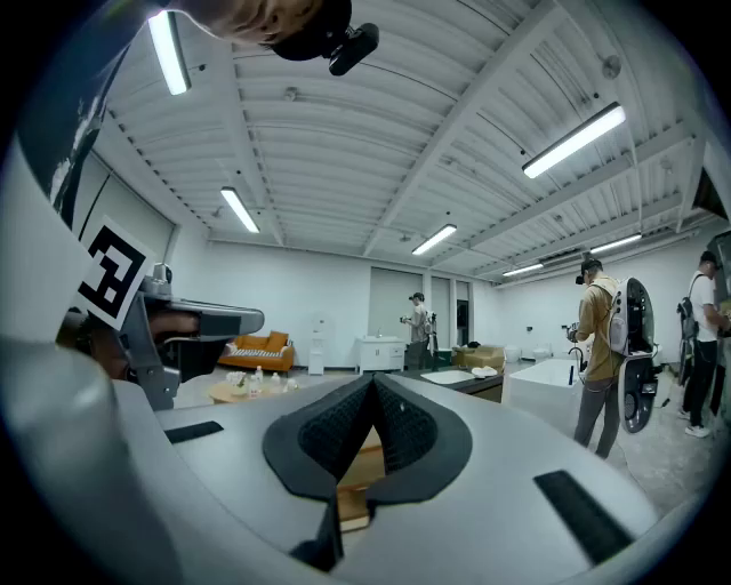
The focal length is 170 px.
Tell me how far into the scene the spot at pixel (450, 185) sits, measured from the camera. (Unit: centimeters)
Around 190 cm.
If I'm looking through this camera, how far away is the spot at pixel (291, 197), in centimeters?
About 226 cm from the camera.
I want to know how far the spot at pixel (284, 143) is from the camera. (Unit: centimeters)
Around 137 cm.
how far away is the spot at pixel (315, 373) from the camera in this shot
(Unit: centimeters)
Somewhere near 318 cm.
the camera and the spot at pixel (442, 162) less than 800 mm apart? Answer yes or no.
No
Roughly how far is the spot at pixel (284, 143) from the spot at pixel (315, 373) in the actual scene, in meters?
~3.68 m
